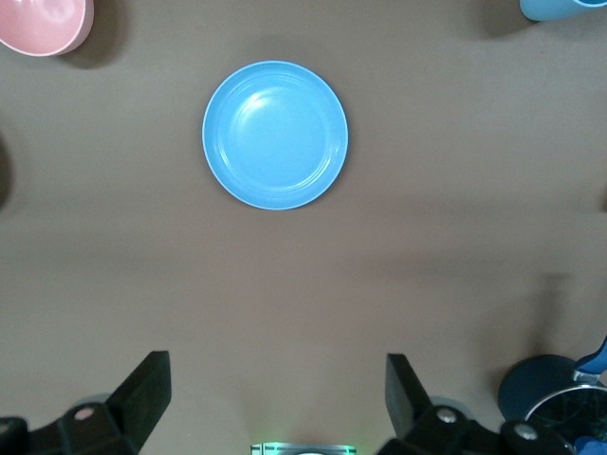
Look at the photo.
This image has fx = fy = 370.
For the spot at pixel (13, 339) and the spot at pixel (437, 118), which is farther from the camera?
(A) the spot at pixel (437, 118)
(B) the spot at pixel (13, 339)
B

Can you estimate how far the spot at pixel (437, 118) is from the spot at pixel (523, 158)?
(A) 20.5 centimeters
(B) 9.4 centimeters
(C) 13.9 centimeters
C

Estimate the camera's range to the spot at pixel (56, 44).
(A) 97.4 centimeters
(B) 198.8 centimeters
(C) 47.8 centimeters
C

i need the depth for the spot at pixel (509, 147)
(A) 25.1 centimeters
(B) 51.7 centimeters
B

Camera distance of the spot at pixel (472, 76)?
(A) 49.3 centimeters
(B) 104.4 centimeters
(C) 220.9 centimeters
A

Quick one: depth of the spot at pixel (340, 43)?
(A) 213.9 centimeters
(B) 102.0 centimeters
(C) 48.6 centimeters
C

I want to know how far the spot at pixel (523, 158) is from the camera.
(A) 52.0 centimeters
(B) 77.7 centimeters
A

What's the 3D distance the spot at pixel (56, 44) to the spot at pixel (13, 339)?
(A) 48.7 centimeters
(B) 25.1 centimeters
A

